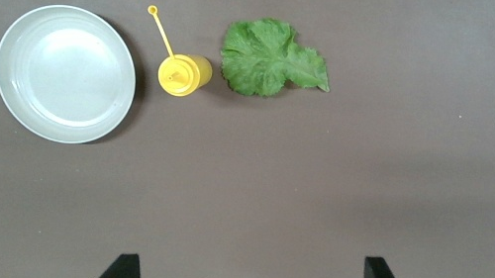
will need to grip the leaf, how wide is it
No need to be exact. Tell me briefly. Side to side, the width of the leaf is about 14 cm.
